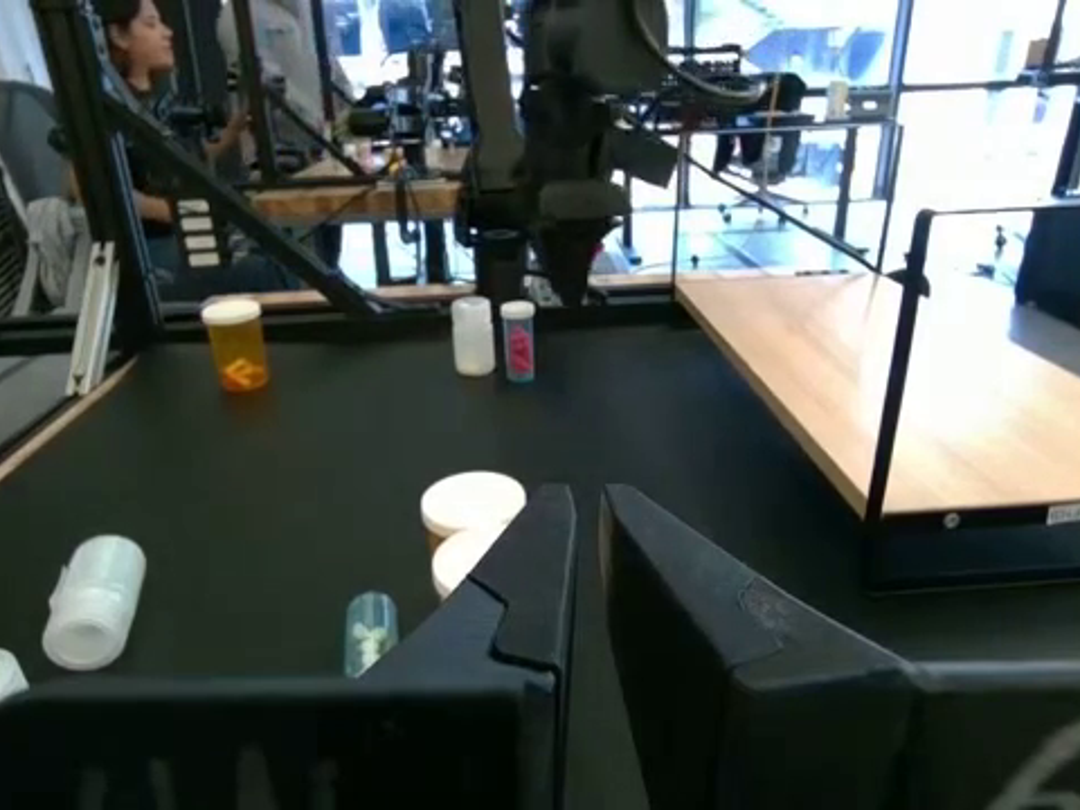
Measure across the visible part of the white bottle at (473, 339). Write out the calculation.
Physical span ~ 6.7 cm
Edges: (473, 298), (473, 374)
Span in pixels = 374 - 298 = 76 px
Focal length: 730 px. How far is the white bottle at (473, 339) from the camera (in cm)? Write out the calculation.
Depth = focal length * physical span / span in pixels = 730 * 6.7 / 76 = 64.4 cm
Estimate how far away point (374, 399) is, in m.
0.605
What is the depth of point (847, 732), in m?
0.042
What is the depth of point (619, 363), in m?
0.660
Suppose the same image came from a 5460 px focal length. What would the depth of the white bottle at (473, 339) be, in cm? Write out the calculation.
Depth = focal length * physical span / span in pixels = 5460 * 6.7 / 76 = 481.3 cm
